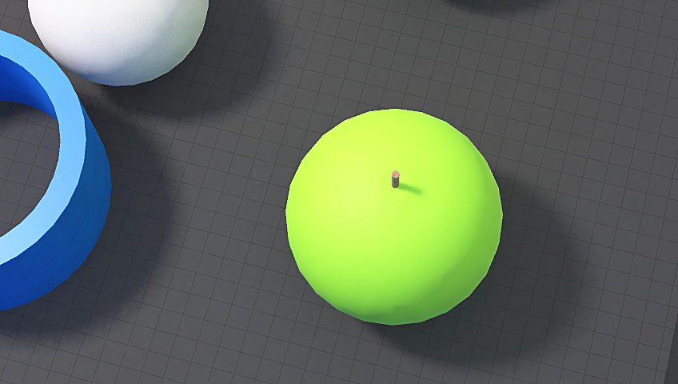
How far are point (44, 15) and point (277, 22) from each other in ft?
0.318

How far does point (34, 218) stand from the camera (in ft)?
1.504

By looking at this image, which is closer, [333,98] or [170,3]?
[170,3]

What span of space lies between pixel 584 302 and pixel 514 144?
66 millimetres

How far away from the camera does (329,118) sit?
1.704ft

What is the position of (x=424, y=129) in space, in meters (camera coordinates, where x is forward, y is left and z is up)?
(0.450, -0.028, 0.021)

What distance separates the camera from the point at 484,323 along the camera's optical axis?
1.614 feet

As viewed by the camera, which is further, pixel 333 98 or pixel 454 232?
pixel 333 98

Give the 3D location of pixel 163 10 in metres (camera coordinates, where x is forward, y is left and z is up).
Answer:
(0.476, 0.062, 0.064)

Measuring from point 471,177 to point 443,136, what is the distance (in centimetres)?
1.7

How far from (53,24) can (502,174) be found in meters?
0.174

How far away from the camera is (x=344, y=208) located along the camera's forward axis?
0.438 metres

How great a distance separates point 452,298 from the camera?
0.452 metres

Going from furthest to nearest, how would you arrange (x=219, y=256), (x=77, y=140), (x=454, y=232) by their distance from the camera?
1. (x=219, y=256)
2. (x=77, y=140)
3. (x=454, y=232)

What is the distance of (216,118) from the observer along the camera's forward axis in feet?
1.708

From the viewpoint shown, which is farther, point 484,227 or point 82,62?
point 82,62

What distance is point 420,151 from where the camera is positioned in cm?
44.3

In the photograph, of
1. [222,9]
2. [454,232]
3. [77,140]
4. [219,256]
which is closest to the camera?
[454,232]

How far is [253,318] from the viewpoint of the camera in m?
0.495

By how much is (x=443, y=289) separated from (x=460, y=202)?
1.16 inches

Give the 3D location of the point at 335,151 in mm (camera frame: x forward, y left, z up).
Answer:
(448, 1, 13)

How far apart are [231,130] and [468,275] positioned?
12.2 centimetres

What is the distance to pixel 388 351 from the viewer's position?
0.490 metres
